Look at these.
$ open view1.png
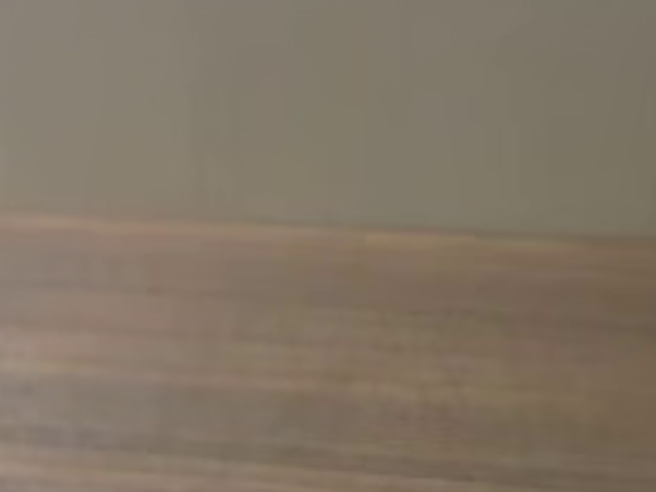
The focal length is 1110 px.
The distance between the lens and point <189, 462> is 45 centimetres.
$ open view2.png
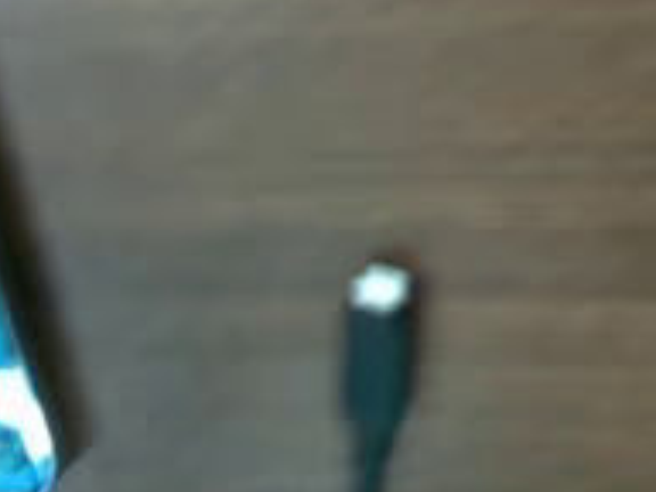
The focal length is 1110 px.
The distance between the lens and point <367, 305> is 19 centimetres.
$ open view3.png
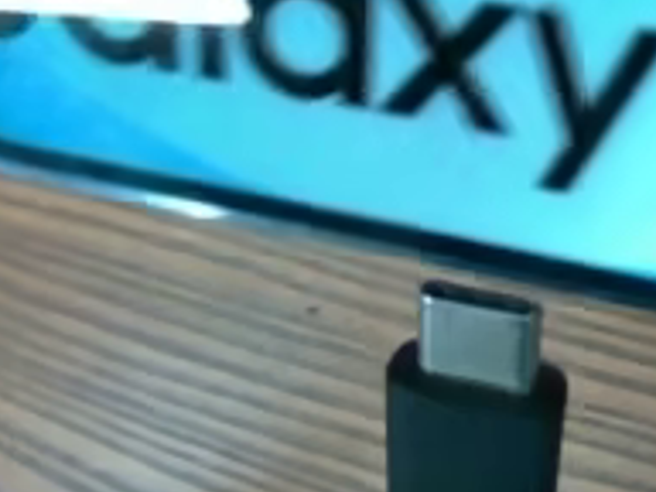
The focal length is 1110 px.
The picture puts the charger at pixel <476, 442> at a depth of 8 centimetres.
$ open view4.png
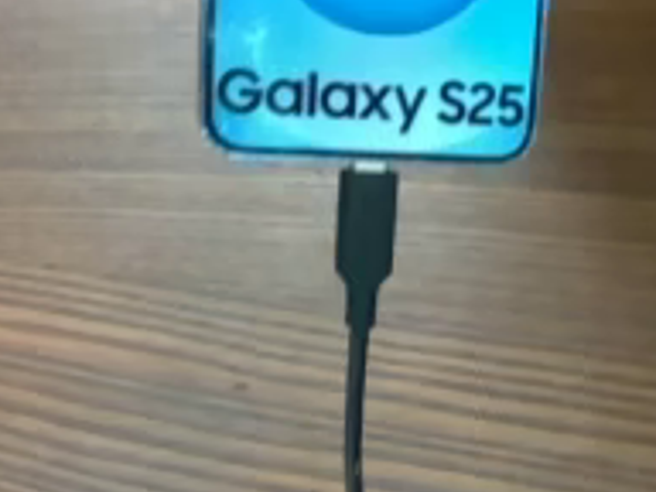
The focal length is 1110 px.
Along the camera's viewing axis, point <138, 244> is 39 centimetres out.
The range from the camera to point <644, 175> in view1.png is 61 centimetres.
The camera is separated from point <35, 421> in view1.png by 48 centimetres.
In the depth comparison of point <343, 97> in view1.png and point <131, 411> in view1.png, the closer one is point <131, 411> in view1.png.
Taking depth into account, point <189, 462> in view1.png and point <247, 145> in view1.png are 25 centimetres apart.
